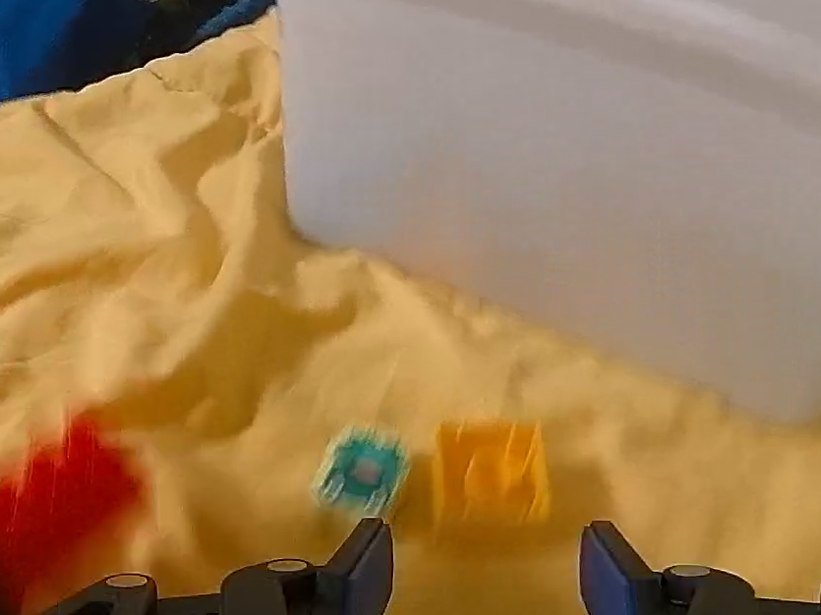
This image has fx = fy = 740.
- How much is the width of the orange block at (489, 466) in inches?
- 1.3 inches
